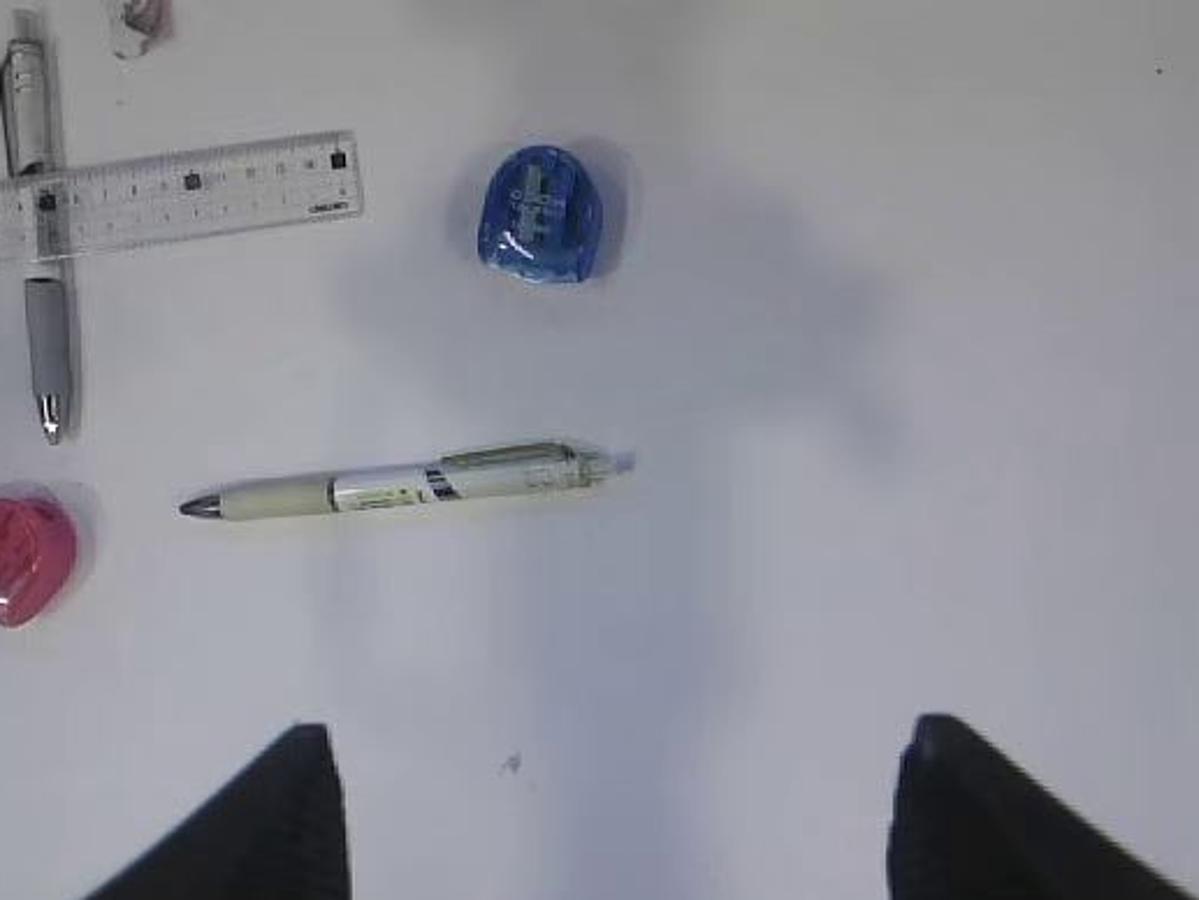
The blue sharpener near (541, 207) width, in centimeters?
3.8 centimeters
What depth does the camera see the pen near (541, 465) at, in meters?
0.362 meters
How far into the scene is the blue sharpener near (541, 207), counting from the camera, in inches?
14.0 inches
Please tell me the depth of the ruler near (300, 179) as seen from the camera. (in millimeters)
385 millimeters
